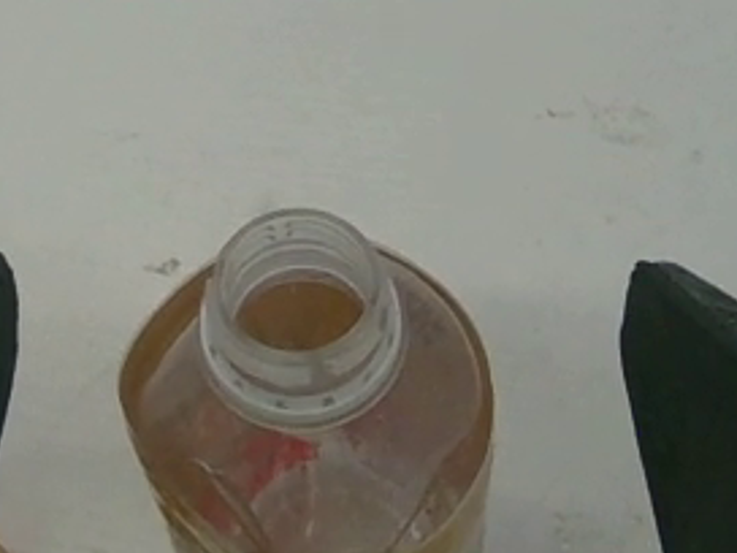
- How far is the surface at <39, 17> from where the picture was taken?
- About 42.3 cm.
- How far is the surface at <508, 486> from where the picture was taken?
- About 34.6 cm.
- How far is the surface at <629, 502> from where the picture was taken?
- About 34.3 cm.
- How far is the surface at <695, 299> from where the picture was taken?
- About 12.7 cm.
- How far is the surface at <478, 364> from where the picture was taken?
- About 21.0 cm.
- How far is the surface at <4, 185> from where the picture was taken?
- About 39.1 cm.
